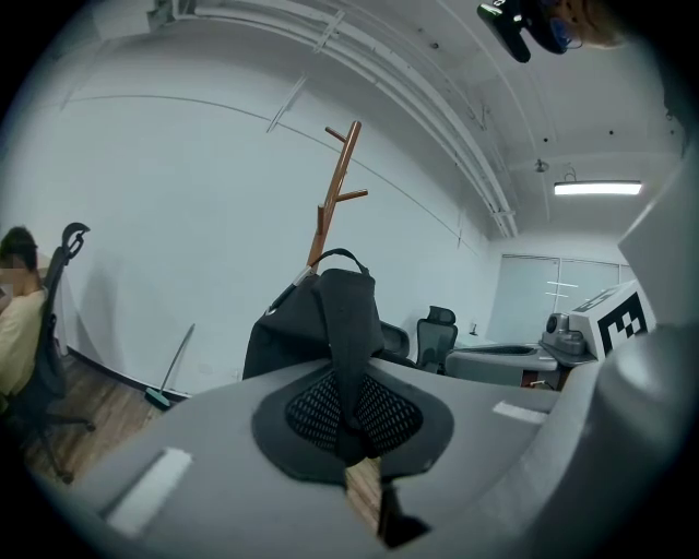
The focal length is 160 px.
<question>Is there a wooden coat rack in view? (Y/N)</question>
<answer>Y.</answer>
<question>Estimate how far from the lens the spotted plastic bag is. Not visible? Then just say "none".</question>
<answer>none</answer>
